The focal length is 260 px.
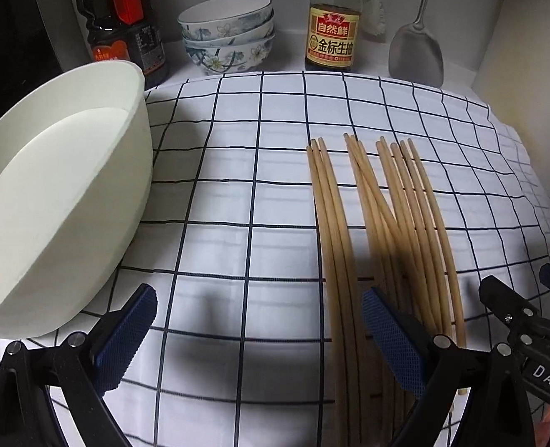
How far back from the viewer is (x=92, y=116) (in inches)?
8.53

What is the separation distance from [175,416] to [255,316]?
0.082 meters

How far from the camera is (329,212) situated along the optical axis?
0.607 feet

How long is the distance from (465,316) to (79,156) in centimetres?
35.7

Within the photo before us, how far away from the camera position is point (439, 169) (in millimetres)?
217

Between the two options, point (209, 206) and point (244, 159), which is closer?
point (209, 206)

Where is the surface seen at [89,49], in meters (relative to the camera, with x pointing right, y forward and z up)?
(-0.320, 0.281, 0.304)

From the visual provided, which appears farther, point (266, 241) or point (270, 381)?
point (266, 241)

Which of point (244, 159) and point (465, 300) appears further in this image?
point (244, 159)

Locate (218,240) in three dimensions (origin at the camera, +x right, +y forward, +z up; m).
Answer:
(-0.039, 0.173, -0.012)

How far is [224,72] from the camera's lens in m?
0.266

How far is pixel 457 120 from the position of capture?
0.826 ft

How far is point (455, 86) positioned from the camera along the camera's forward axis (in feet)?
1.123

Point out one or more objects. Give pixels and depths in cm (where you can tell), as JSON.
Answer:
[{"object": "metal spatula", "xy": [416, 48], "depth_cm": 24.0}, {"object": "dark sauce jug", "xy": [118, 14]}, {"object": "soy sauce bottle", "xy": [333, 14], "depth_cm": 21.4}, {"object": "white checked cloth", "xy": [243, 202], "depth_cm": 19.0}, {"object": "large cream tub", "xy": [51, 202], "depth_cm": 15.8}]

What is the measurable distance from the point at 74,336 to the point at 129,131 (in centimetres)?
10.9

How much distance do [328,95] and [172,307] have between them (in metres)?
0.250

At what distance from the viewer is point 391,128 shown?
24.3cm

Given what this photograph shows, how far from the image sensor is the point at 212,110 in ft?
0.790
